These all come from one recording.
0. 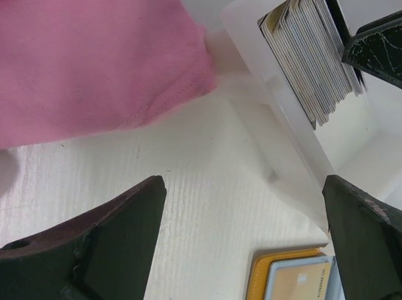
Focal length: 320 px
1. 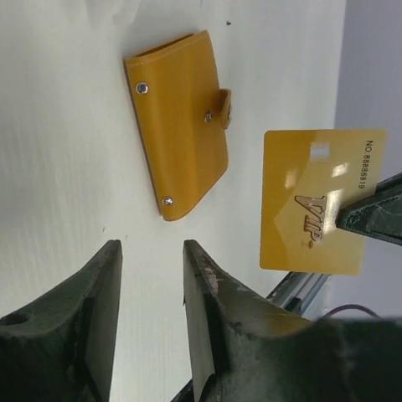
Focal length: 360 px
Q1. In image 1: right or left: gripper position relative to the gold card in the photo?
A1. left

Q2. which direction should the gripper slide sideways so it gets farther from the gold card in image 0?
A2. left

